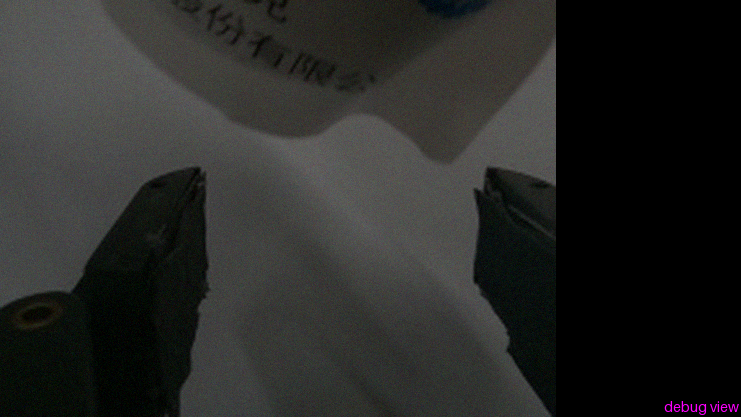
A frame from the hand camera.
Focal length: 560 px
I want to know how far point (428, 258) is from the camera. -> 127 millimetres
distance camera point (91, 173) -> 145 millimetres
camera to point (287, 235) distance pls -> 132 millimetres
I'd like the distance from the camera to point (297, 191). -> 139 millimetres
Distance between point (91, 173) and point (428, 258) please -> 86 millimetres
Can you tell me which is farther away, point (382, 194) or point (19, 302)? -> Point (382, 194)
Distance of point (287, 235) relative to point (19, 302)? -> 73 millimetres
